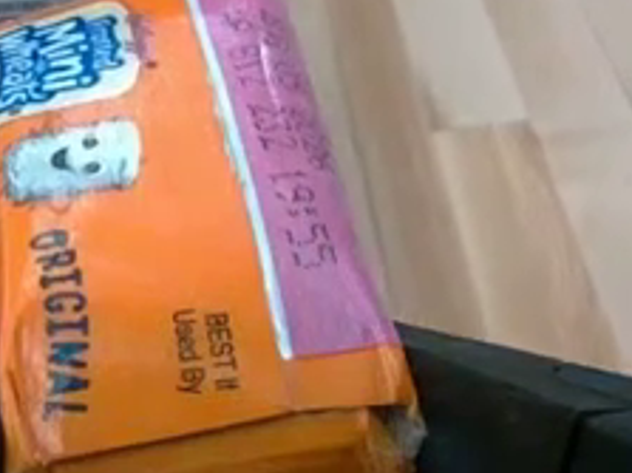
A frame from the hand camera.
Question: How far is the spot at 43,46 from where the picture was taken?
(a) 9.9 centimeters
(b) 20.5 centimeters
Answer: (a)

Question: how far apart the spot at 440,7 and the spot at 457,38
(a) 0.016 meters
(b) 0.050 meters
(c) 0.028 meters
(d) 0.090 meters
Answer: (c)

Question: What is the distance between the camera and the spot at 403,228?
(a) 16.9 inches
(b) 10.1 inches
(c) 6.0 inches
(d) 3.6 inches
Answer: (a)

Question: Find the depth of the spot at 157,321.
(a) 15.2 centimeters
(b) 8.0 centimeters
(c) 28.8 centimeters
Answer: (b)

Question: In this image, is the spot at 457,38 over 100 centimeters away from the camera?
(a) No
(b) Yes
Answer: (a)

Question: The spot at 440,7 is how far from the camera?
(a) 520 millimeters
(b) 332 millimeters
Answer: (a)

